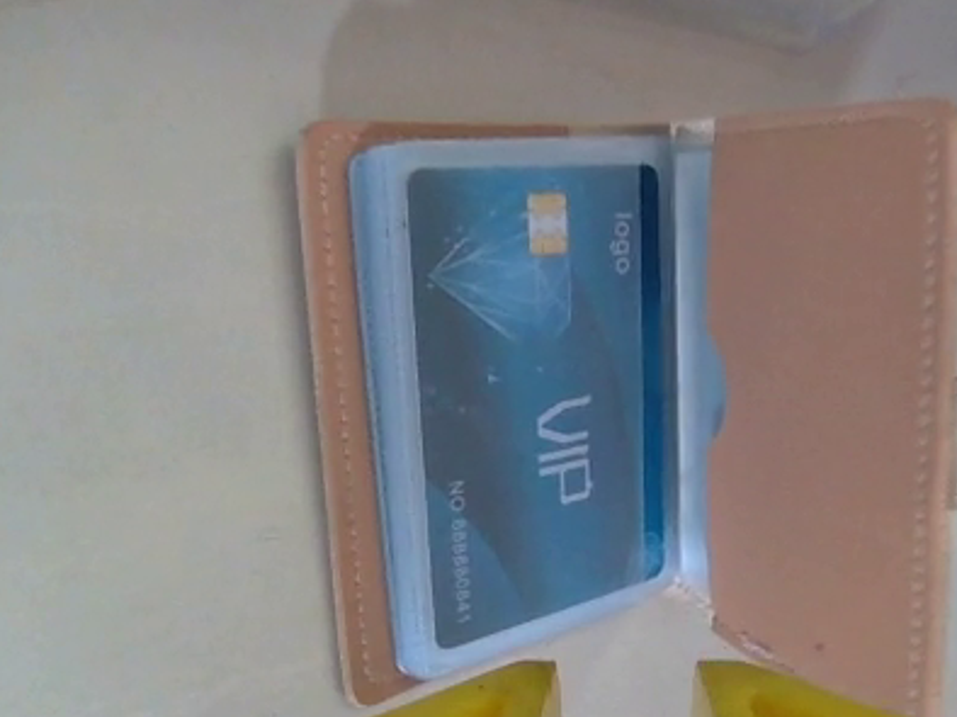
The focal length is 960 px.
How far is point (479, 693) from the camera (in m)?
0.083
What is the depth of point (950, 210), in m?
0.143
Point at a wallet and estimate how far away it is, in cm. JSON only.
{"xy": [829, 300], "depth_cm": 16.2}
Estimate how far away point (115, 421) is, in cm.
14.4
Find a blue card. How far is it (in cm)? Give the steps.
Pixel: (538, 268)
Opposite edges: (532, 165), (546, 617)
Span in pixels = √((546 − 532)² + (617 − 165)²) = 452 px
Actual span ≈ 8.5 cm
Distance from the camera = focal length × actual span ÷ span in pixels = 960 × 8.5 ÷ 452 = 18.1 cm
